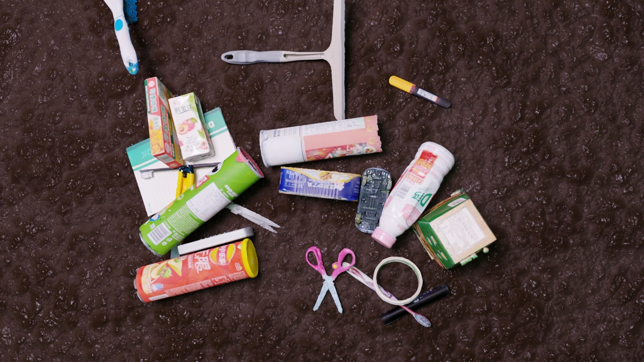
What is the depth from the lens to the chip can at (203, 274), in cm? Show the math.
Edge pixels: (134, 286), (257, 256)
Actual size across the line of sight ≈ 23.2 cm
Size in pixels = √((257 - 134)² + (286 - 256)²) = 127 px
Focal length ≈ 460 px
Depth = focal length × actual size / size in pixels = 460 × 23.2 / 127 = 84.0 cm
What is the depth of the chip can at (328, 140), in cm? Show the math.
Edge pixels: (260, 150), (378, 134)
Actual size across the line of sight ≈ 21.9 cm
Size in pixels = √((378 - 260)² + (150 - 134)²) = 119 px
Depth = focal length × actual size / size in pixels = 460 × 21.9 / 119 = 84.7 cm
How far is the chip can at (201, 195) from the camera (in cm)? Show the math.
Edge pixels: (145, 246), (253, 160)
Actual size across the line of sight ≈ 25.0 cm
Size in pixels = √((253 - 145)² + (246 - 160)²) = 138 px
Depth = focal length × actual size / size in pixels = 460 × 25.0 / 138 = 83.3 cm
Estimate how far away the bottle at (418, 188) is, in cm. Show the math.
Edge pixels: (443, 146), (379, 243)
Actual size across the line of sight ≈ 20.4 cm
Size in pixels = √((443 - 379)² + (243 - 146)²) = 116 px
Depth = focal length × actual size / size in pixels = 460 × 20.4 / 116 = 80.9 cm
